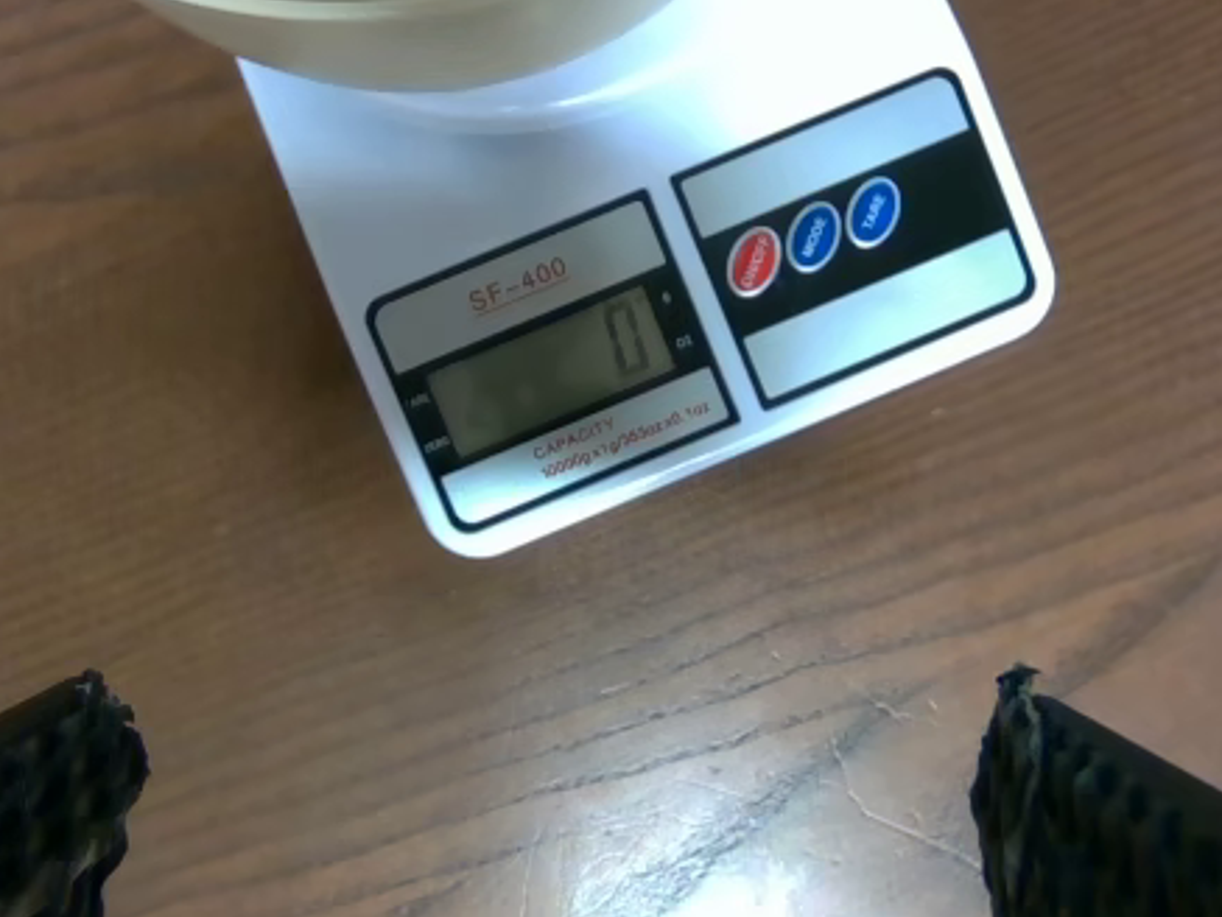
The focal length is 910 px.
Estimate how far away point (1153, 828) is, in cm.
7.3
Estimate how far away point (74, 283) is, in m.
0.223
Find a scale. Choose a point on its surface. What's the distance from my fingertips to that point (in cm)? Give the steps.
Where the fingertips would meet: at (555, 747), depth ≈ 9.5 cm
Scale: at (672, 241), depth ≈ 19.9 cm
Ahead = object depth - fingertip depth = 19.9 - 9.5 = 10.4 cm
Right of the fingertips ≈ 2.5 cm
Down from the fingertips ≈ -7.4 cm
Total distance = sqrt(ahead^2 + right^2 + down^2) = sqrt(10.4^2 + 2.5^2 + (-7.4)^2) = 13.0 cm
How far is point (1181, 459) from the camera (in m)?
0.211
